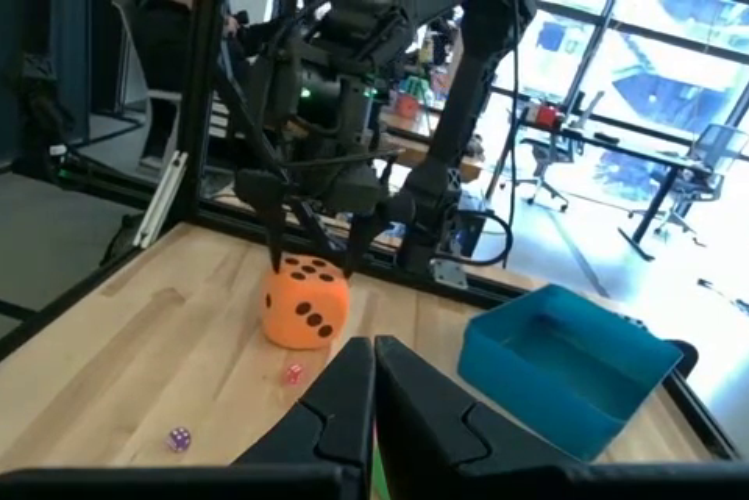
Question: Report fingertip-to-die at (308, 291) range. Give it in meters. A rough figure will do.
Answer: 0.42 m

